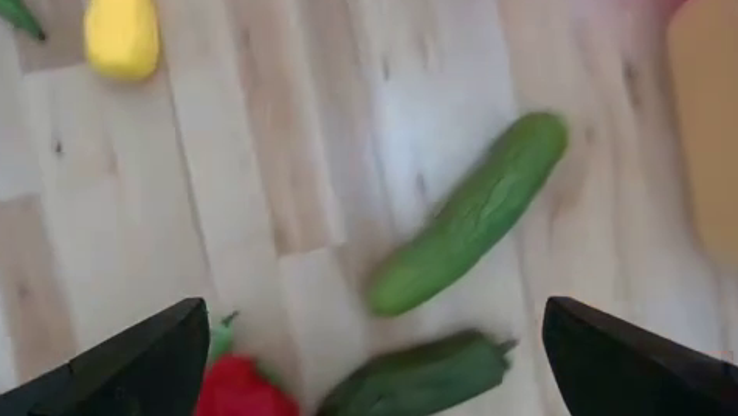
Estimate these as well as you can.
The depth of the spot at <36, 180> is 30.1 centimetres.
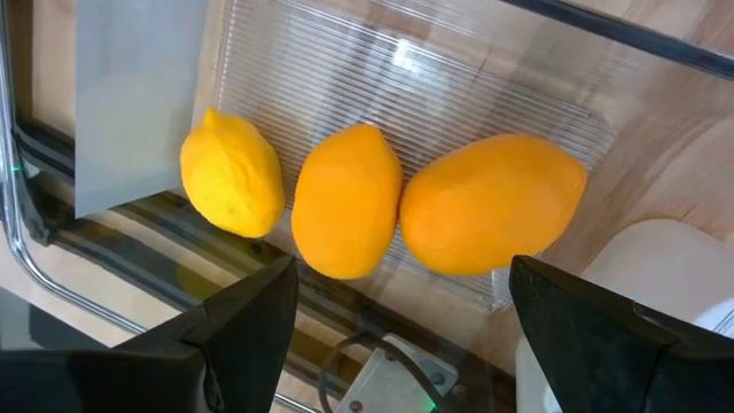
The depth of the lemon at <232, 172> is 18.2 centimetres.
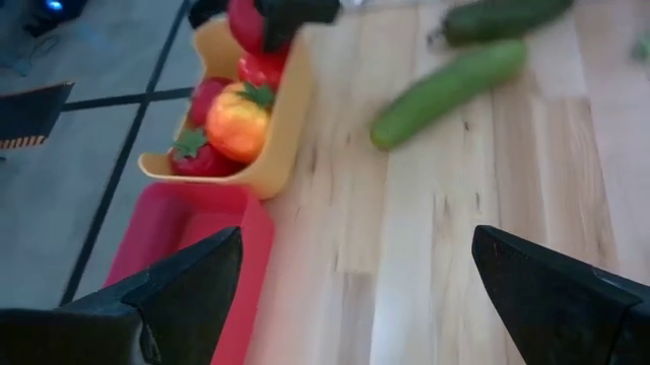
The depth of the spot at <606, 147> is 27.1 centimetres.
